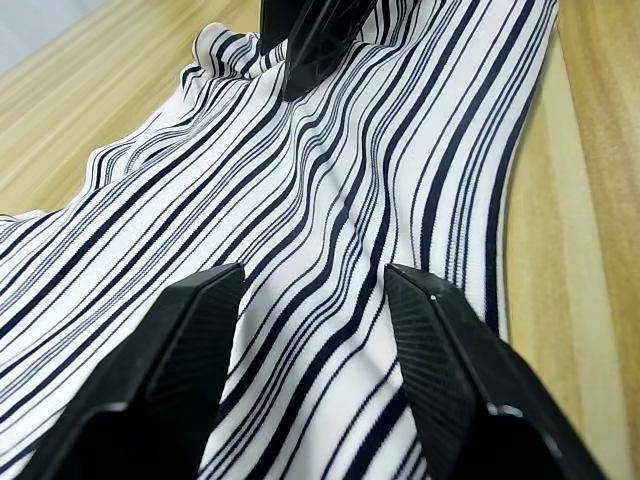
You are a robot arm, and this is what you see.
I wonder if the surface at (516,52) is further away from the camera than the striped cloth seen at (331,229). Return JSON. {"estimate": true}
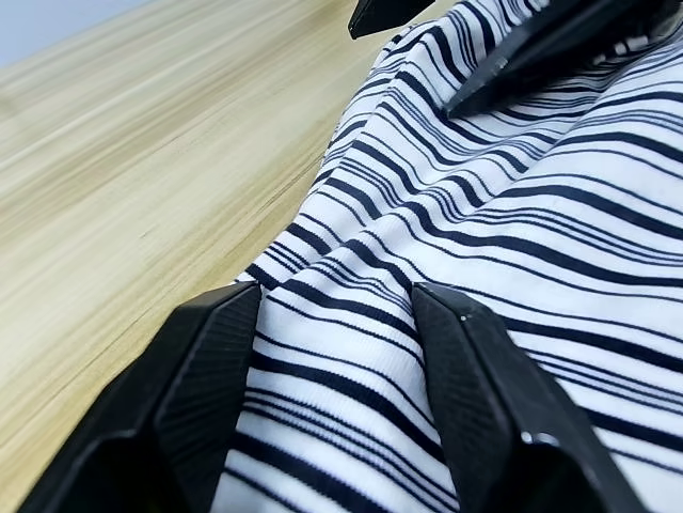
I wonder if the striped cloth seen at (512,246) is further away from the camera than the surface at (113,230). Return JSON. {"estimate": false}
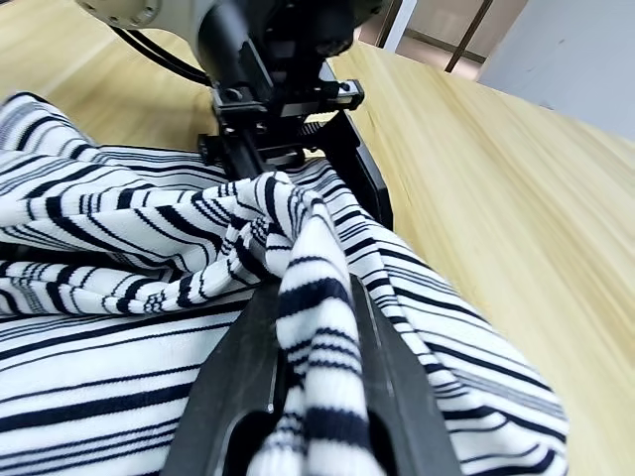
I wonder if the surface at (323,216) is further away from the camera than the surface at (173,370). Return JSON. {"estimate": false}
